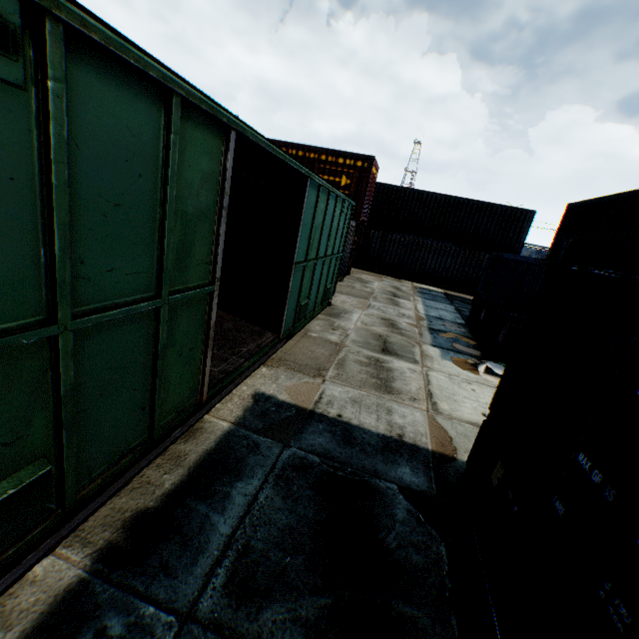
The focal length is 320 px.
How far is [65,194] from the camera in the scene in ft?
5.76

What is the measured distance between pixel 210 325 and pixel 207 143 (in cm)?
184

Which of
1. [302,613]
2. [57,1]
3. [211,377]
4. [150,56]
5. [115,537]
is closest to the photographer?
[57,1]

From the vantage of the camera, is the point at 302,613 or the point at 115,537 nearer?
the point at 302,613

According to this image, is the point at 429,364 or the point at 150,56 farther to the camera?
the point at 429,364

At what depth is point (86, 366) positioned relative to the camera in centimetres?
224

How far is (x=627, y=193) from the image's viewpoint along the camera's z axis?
11750 millimetres

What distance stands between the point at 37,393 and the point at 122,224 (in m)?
1.20

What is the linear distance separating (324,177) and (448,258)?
403 inches

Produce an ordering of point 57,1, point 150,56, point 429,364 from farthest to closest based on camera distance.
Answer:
point 429,364 > point 150,56 > point 57,1

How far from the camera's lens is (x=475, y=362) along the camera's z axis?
8.54 m

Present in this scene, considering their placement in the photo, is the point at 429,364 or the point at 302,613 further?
the point at 429,364

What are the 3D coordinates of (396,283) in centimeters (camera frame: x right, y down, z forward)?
(484, -228, 1997)

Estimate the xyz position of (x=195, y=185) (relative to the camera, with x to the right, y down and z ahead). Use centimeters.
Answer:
(-110, -119, 283)

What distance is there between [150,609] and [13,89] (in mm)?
3165

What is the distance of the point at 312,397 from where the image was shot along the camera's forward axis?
5.23 meters

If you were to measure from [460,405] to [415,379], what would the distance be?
1013 millimetres

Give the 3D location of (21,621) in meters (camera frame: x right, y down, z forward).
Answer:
(-1.89, 1.91, 2.03)

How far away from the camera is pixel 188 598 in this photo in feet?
7.60

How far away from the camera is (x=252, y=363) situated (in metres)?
5.20

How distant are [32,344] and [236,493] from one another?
89.6 inches

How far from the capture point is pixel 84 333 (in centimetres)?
216

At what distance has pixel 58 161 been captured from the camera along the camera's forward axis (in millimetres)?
1681
